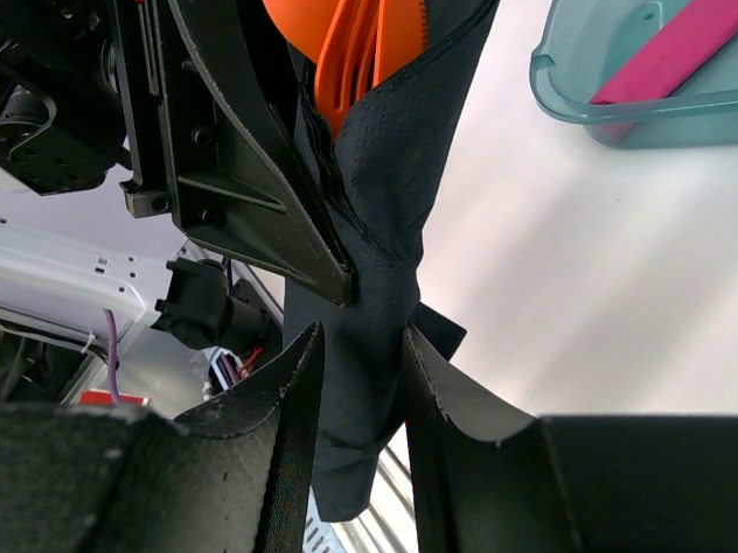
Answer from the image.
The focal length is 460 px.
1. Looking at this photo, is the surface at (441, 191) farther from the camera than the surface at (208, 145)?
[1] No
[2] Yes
[2] Yes
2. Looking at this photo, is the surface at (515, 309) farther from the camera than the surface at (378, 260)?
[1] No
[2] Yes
[2] Yes
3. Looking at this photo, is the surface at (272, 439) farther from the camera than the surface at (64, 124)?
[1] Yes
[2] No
[2] No
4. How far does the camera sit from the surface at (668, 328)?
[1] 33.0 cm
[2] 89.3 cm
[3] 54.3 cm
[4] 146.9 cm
[1] 33.0 cm
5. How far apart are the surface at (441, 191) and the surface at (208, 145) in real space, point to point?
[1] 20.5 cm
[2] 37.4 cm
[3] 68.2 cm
[2] 37.4 cm
